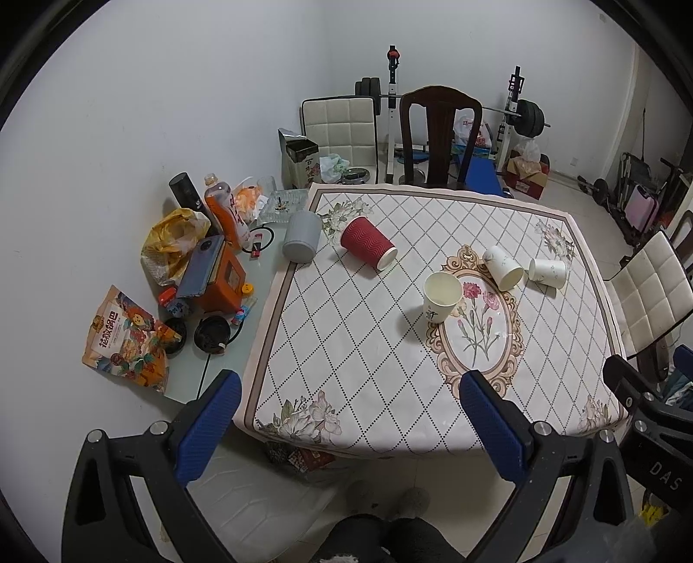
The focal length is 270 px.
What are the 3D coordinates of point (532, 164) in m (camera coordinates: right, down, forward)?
(1.547, -1.085, 1.642)

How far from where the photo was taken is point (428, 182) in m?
1.303

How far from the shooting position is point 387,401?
436 mm

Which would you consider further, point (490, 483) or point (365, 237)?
point (490, 483)

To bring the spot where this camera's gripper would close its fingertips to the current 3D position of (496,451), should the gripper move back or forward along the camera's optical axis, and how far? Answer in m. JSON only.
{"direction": "back", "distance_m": 0.059}

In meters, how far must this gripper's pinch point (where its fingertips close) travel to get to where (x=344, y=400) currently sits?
0.349

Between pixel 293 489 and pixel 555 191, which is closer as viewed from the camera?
pixel 293 489

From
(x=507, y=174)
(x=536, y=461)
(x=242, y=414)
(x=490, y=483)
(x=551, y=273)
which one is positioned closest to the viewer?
(x=536, y=461)

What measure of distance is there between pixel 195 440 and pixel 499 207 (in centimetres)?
86.9

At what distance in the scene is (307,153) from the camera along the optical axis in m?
1.066

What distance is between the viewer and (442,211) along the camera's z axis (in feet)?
2.272

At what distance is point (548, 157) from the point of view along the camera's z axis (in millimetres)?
1900

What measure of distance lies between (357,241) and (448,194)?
0.383m

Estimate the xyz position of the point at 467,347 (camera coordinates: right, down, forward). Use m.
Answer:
(0.233, 0.106, 0.474)

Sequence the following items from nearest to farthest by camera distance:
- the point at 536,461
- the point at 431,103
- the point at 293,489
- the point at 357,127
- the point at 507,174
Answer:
the point at 536,461
the point at 293,489
the point at 431,103
the point at 357,127
the point at 507,174

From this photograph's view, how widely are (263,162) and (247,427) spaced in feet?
3.167

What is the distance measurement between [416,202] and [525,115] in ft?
5.725

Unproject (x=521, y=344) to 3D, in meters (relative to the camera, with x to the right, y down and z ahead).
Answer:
(0.358, 0.106, 0.460)

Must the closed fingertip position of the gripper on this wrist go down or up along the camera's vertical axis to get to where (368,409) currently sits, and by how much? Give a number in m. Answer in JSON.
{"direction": "down", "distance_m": 0.165}

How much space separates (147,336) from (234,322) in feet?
0.666

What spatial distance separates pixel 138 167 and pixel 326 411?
0.645 meters

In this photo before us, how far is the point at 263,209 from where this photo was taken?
2.348ft

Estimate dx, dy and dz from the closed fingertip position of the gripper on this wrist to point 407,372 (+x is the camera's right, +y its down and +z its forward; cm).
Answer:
(10.8, 10.9, 33.1)

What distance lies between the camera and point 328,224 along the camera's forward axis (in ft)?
2.280

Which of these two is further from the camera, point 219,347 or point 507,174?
point 507,174

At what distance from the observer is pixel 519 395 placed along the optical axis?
1.332 ft

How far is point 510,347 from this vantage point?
46.2cm
